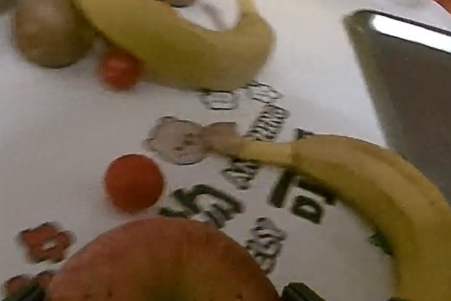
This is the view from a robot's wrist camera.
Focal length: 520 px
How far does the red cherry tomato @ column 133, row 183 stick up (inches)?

0.7 in.

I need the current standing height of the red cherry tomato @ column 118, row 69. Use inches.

0.7 in.

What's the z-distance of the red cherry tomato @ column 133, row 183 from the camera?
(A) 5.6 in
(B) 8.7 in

B

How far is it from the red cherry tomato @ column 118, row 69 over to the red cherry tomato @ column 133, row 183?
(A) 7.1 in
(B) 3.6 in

B

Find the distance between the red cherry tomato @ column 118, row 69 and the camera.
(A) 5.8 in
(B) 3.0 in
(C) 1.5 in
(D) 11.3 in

D

